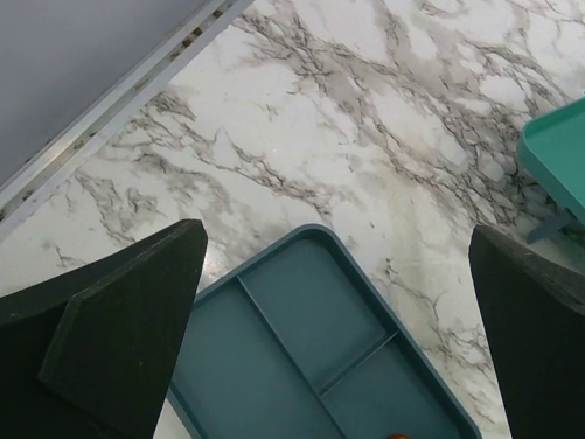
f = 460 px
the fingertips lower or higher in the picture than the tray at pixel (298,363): higher
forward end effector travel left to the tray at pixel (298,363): 3.2 cm
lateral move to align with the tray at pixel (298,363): left: 3.4 cm
